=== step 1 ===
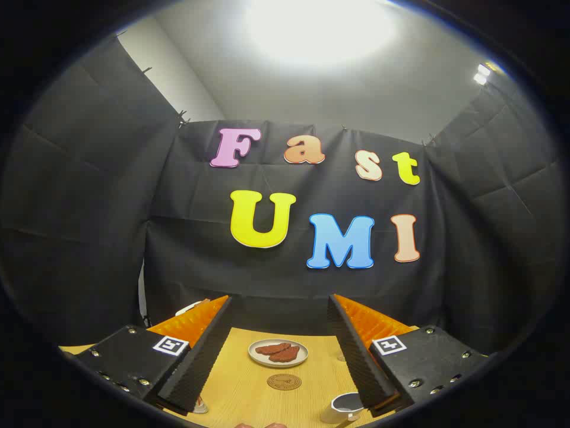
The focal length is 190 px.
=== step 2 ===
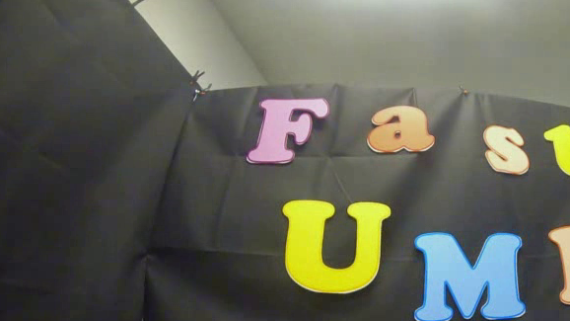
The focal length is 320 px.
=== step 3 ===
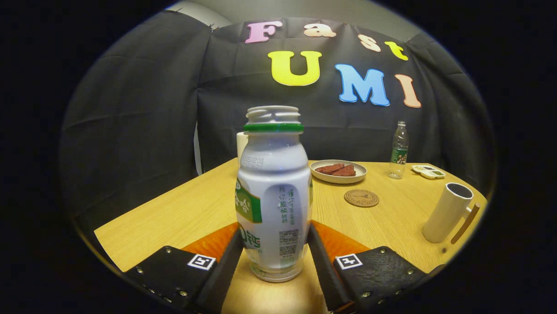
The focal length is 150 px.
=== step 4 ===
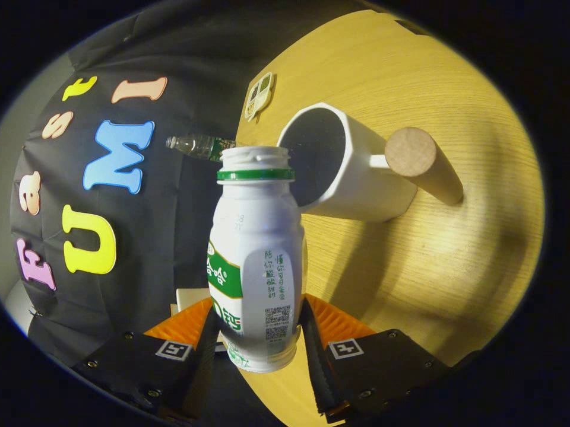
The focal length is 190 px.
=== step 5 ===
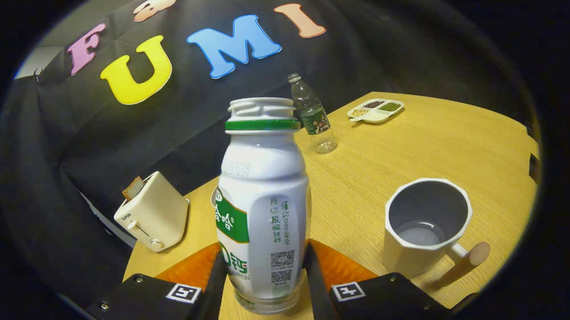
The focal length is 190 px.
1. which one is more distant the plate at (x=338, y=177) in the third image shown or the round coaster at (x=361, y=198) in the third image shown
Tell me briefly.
I'd go with the plate.
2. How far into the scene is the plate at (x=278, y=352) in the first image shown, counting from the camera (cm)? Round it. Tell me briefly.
Looks like 47 centimeters.
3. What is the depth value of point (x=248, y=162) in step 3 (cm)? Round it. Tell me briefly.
About 10 centimeters.
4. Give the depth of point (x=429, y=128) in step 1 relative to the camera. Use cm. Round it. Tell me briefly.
Point (x=429, y=128) in step 1 sits about 182 centimeters away.
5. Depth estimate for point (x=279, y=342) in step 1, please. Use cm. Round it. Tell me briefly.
About 55 centimeters.
